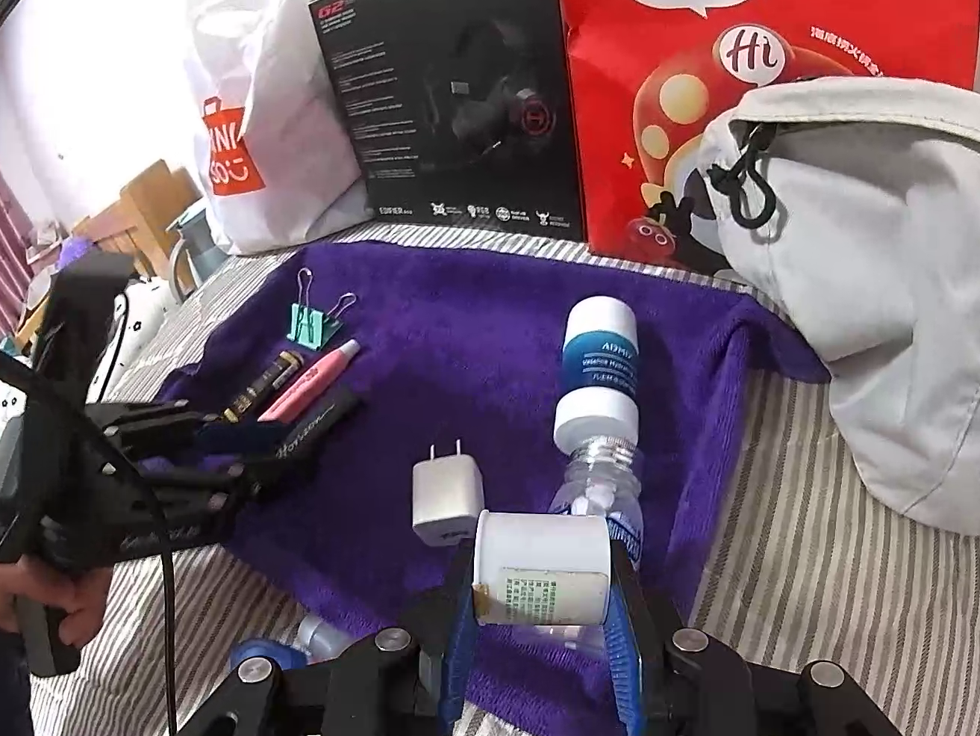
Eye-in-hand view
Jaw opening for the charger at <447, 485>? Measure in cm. I'd put it at 2.9 centimetres.
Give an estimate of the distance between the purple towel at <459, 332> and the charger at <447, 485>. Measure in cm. Roughly 12.1 centimetres in a straight line.
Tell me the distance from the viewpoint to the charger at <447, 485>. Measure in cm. That's 17.9 centimetres.
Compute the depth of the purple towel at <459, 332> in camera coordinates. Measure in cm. That's 26.8 centimetres.
